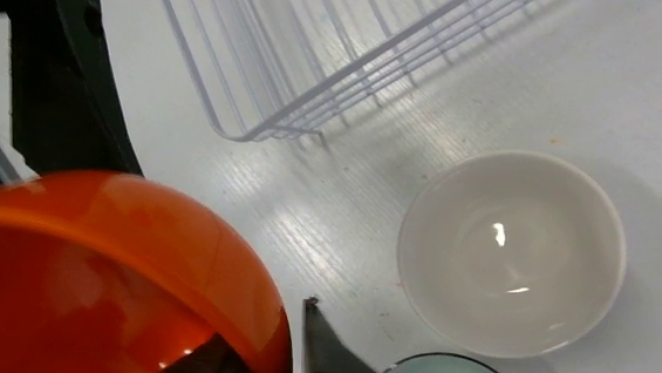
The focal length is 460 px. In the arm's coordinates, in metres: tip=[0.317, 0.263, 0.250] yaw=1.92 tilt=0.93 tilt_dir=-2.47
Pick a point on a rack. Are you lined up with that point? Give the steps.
Rack: pixel (282, 53)
Going straight down, the gripper lands at: (411, 278)
Gap right in the picture ≈ -0.112 m
Gap up in the picture ≈ 0.195 m
Picture right, in the arm's axes = (cos(yaw), sin(yaw)) = (cos(1.92), sin(1.92)) = (-0.342, 0.940)
Picture up, in the arm's axes = (-sin(yaw), cos(yaw)) = (-0.940, -0.342)
Move = gap right × picture right + gap up × picture up = -0.112 × (-0.342, 0.940) + 0.195 × (-0.940, -0.342) = (-0.145, -0.172) m
Target = tip + move = (0.317, 0.263) + (-0.145, -0.172) = (0.172, 0.091) m
Length of the move = √((-0.145)² + (-0.172)²) = 0.225 m
Lined up (within 0.02 m)? 0.225 ≥ 0.02, so no
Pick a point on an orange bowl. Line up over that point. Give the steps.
Orange bowl: pixel (80, 279)
Going straight down, the gripper lands at: (411, 278)
Gap right in the picture ≈ -0.072 m
Gap up in the picture ≈ 0.010 m
Picture right, in the arm's axes = (cos(yaw), sin(yaw)) = (cos(1.92), sin(1.92)) = (-0.342, 0.940)
Picture up, in the arm's axes = (-sin(yaw), cos(yaw)) = (-0.940, -0.342)
Move = gap right × picture right + gap up × picture up = -0.072 × (-0.342, 0.940) + 0.010 × (-0.940, -0.342) = (0.015, -0.071) m
Target = tip + move = (0.317, 0.263) + (0.015, -0.071) = (0.332, 0.192) m
Length of the move = √(0.015² + (-0.071)²) = 0.073 m
Lined up before moving (within 0.02 m)? 0.073 ≥ 0.02, so no
